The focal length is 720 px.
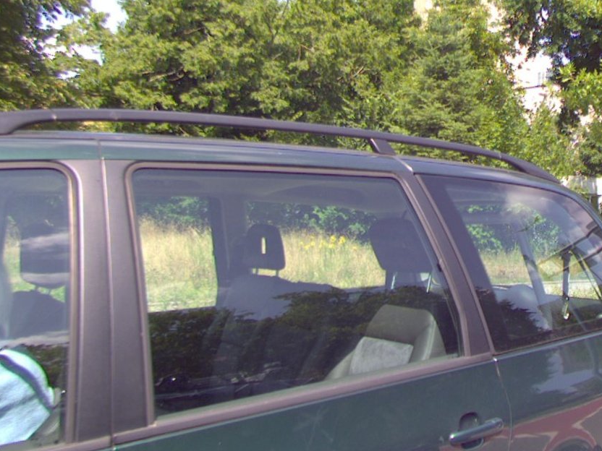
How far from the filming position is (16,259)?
5.42 feet

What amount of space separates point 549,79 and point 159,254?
26.3ft

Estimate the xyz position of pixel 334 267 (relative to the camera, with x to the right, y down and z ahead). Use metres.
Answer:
(0.11, 0.13, 2.28)

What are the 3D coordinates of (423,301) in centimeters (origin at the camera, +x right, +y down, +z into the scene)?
(65, 39, 374)

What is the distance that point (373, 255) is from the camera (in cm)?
207

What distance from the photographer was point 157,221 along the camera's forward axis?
60.8 inches

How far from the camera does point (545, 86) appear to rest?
8.78 meters

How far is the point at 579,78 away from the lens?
8.16m

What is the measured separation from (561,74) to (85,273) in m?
7.20

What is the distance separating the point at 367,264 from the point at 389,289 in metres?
1.55

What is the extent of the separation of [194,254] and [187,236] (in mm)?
48

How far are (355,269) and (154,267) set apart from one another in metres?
0.71

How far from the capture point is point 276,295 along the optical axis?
136 inches

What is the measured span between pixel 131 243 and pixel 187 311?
4.82 ft

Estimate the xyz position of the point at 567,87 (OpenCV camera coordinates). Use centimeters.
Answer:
(332, -166, 857)

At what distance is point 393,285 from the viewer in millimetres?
3671

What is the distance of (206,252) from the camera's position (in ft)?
5.50

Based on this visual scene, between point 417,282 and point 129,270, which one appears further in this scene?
point 417,282

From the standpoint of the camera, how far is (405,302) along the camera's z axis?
3670mm
